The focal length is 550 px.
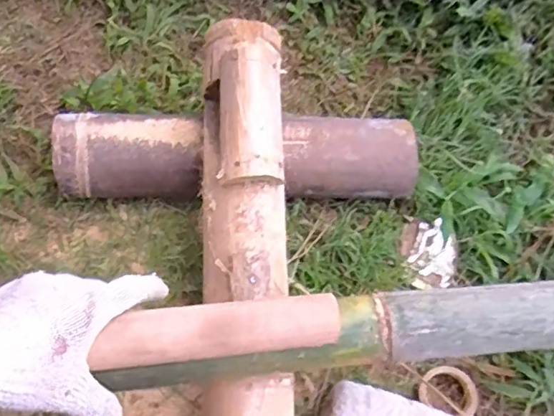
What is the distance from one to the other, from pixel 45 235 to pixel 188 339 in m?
0.35

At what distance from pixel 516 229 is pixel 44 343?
1.900ft

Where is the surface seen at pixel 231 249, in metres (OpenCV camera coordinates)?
(-0.045, 0.041, 0.536)

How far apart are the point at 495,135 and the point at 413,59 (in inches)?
7.09

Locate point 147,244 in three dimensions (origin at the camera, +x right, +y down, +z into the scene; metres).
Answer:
(-0.156, 0.044, 0.649)

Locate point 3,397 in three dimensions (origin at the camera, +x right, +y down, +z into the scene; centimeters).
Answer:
(-17.3, 12.0, 33.6)

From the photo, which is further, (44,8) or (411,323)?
(44,8)

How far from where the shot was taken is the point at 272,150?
0.56m

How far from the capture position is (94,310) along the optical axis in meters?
0.39

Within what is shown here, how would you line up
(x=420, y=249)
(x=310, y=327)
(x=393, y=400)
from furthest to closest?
1. (x=420, y=249)
2. (x=393, y=400)
3. (x=310, y=327)

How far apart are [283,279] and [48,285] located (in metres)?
0.23

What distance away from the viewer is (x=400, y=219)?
729 millimetres

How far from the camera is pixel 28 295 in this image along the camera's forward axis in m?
0.38

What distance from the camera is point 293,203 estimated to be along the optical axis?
71.2 cm

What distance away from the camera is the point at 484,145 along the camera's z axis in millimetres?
764

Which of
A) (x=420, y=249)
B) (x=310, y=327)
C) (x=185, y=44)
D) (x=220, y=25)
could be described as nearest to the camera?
(x=310, y=327)

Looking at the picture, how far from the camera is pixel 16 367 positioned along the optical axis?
13.40 inches

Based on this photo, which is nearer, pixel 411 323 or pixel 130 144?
pixel 411 323

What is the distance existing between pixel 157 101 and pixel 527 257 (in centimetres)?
52.4

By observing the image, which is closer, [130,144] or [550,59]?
[130,144]

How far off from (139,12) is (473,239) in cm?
56.4

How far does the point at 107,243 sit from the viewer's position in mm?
656

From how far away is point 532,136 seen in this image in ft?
2.61
